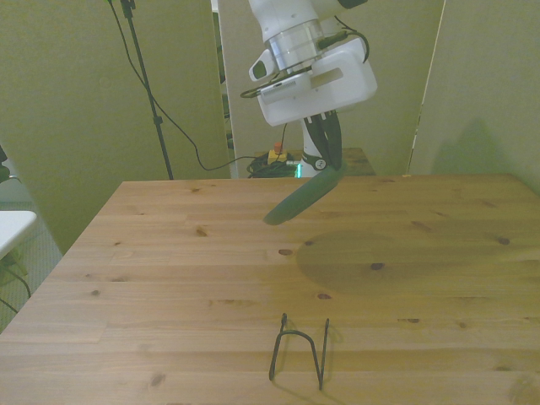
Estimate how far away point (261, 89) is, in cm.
54.5
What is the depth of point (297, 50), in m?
0.456
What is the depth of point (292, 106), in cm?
53.0
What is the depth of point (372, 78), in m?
0.451
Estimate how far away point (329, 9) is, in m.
0.509
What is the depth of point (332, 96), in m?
0.475
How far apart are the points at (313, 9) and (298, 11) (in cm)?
3.0
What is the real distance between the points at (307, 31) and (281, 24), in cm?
3.7
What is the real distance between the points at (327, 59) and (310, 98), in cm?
6.4
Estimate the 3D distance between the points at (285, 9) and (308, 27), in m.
0.038
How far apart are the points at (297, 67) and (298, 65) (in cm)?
0.4
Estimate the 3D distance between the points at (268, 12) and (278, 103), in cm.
13.6
